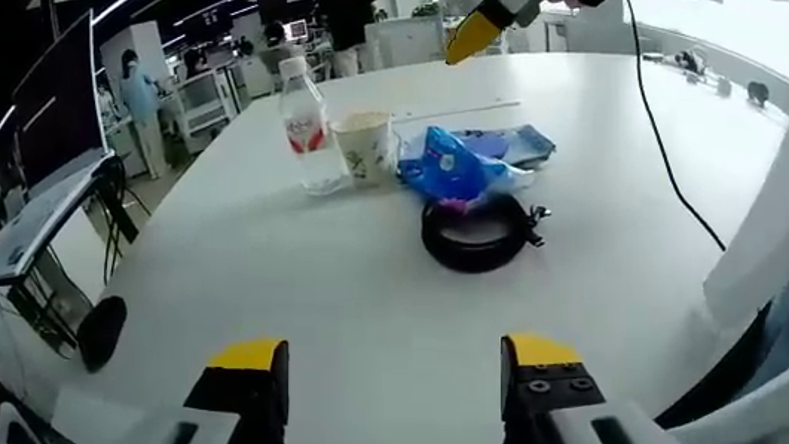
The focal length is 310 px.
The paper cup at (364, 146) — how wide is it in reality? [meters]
The span of the paper cup at (364, 146) from edge to edge is 0.068m.
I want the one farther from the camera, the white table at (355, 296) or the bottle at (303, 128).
Of the white table at (355, 296) and the bottle at (303, 128), the one sitting further away is the bottle.
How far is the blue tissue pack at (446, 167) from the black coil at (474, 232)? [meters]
A straight line from the blue tissue pack at (446, 167) to the black coil at (474, 232) would be 0.090m long.
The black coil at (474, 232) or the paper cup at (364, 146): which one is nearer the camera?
Between the black coil at (474, 232) and the paper cup at (364, 146), the lens is nearest to the black coil.
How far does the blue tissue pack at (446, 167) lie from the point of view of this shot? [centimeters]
The z-distance from the camera to the blue tissue pack at (446, 167) is 34.7cm.
